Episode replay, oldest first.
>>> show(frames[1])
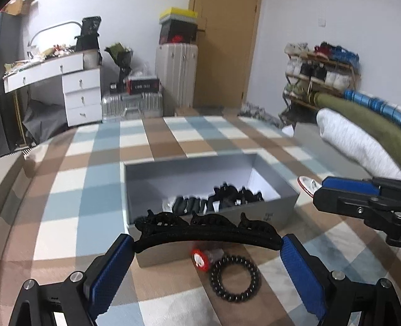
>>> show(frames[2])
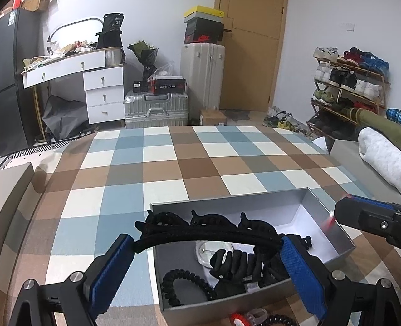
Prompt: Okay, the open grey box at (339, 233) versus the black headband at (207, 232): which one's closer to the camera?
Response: the black headband

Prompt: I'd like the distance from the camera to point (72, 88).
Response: 158.0 centimeters

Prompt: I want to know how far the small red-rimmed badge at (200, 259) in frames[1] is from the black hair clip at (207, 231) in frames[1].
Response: 7.7 centimeters

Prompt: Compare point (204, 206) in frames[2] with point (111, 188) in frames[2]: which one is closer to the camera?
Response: point (204, 206) in frames[2]

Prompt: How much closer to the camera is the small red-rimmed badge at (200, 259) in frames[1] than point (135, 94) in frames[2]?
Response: 113.8 centimeters

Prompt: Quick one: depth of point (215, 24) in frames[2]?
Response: 136.4 centimeters

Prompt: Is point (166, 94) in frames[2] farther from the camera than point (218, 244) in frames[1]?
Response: yes

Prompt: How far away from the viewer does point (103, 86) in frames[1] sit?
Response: 145.0 centimeters

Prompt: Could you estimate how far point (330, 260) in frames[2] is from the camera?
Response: 11.8 centimeters

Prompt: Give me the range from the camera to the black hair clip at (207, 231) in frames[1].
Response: 10.8 centimeters

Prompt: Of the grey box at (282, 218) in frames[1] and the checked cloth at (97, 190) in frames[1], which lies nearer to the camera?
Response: the grey box

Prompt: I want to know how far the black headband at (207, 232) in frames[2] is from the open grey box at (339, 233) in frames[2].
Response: 14.9 centimeters

